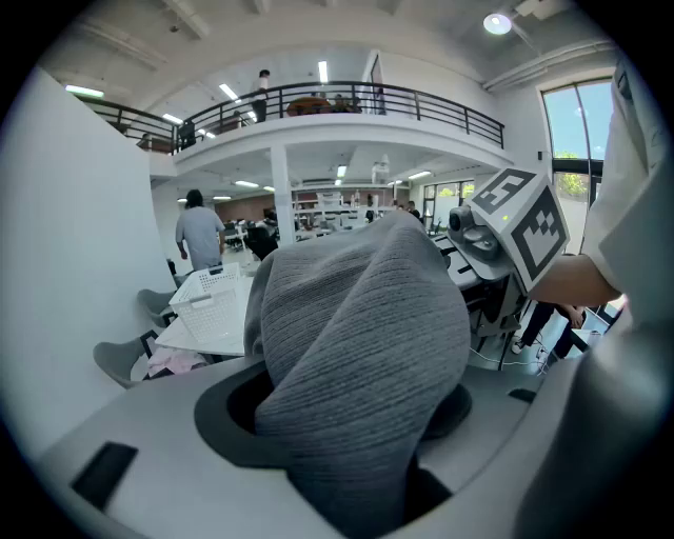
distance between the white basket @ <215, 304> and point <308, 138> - 2.91 m.
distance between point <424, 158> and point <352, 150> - 1.82 m.
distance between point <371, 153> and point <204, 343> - 4.16 m.
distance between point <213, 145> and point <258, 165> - 1.44 m.
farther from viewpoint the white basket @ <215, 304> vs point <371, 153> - Point <371, 153>.
